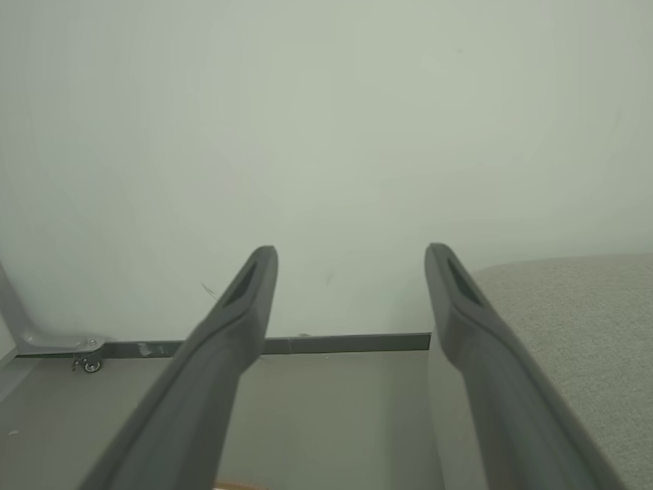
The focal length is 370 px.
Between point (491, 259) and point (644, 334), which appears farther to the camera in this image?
point (491, 259)

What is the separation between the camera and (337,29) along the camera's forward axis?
0.625m

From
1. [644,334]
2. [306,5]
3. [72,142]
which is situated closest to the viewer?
[644,334]

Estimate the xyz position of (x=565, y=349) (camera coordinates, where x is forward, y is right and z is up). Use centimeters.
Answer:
(33.1, 21.9, -9.4)

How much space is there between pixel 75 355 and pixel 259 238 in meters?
0.579

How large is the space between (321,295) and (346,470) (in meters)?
0.353

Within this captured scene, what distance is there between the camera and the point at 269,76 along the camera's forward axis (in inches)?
26.24

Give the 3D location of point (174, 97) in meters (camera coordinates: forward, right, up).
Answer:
(0.699, -0.272, 0.265)

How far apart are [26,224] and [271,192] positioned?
0.566 m

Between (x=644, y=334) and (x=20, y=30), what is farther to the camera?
(x=20, y=30)

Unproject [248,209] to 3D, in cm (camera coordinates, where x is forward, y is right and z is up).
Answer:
(77.0, -15.5, 7.3)

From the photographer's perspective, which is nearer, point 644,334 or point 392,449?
point 644,334

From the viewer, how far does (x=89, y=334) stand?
94.1 cm

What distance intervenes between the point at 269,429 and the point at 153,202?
515 millimetres

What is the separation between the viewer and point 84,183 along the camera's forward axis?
0.782 m

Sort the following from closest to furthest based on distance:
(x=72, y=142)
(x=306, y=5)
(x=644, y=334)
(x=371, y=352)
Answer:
(x=644, y=334) < (x=306, y=5) < (x=72, y=142) < (x=371, y=352)

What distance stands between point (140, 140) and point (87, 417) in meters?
0.591

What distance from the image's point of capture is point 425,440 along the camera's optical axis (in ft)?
2.169

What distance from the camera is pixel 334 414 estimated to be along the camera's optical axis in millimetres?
736

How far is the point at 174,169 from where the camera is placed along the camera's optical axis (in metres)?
0.752

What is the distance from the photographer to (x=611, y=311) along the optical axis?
0.356 metres

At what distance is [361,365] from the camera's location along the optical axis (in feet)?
2.794

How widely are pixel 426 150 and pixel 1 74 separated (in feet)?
2.638
